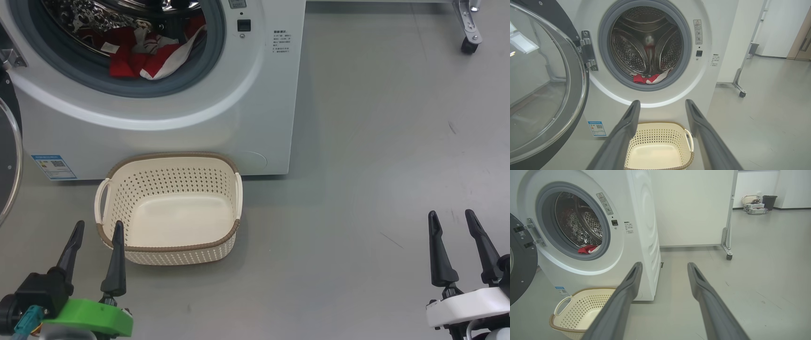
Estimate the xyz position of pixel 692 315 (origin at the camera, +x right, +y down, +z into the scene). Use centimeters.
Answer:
(17.6, 27.6, 60.5)

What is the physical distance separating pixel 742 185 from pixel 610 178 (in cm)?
351.8

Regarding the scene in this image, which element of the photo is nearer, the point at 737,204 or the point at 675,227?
the point at 675,227

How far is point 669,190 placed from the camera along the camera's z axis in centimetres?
93.8

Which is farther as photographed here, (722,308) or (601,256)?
(601,256)

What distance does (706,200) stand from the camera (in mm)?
947

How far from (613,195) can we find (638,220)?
118 millimetres

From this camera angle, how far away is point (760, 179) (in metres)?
2.543

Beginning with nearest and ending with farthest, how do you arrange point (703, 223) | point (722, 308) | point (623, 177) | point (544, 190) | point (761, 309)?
point (722, 308), point (623, 177), point (544, 190), point (761, 309), point (703, 223)

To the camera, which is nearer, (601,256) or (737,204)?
(601,256)

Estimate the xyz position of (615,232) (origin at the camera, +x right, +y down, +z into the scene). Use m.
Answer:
(-0.188, -0.130, 0.491)

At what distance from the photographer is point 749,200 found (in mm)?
2779

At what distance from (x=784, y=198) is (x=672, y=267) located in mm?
3240

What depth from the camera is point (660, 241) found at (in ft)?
3.856

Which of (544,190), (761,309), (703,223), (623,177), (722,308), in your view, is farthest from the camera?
(703,223)

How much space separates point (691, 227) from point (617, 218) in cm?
78.3

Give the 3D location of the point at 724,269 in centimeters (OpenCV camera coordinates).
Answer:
(51.5, 4.9, 90.8)

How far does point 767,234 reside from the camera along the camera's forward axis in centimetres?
137.4

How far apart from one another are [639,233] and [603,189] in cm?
19.6

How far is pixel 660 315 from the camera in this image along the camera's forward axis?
62.9 cm

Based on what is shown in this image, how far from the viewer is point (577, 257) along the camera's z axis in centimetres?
57.9

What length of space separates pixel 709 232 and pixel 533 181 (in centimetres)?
116.6

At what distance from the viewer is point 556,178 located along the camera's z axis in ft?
1.335
